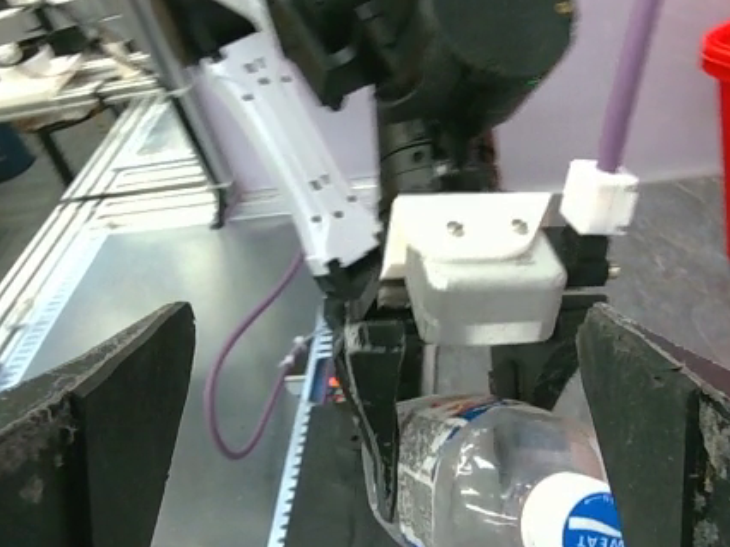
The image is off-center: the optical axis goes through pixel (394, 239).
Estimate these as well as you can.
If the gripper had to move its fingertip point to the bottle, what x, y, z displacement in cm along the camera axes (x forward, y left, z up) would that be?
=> (5.7, -3.7, -6.7)
